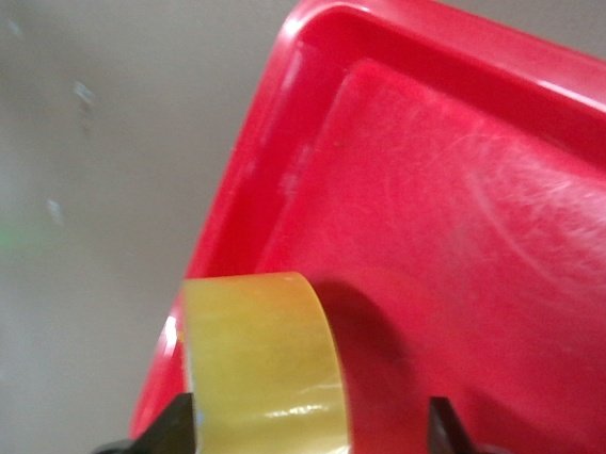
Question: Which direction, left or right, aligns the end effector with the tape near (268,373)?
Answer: Left.

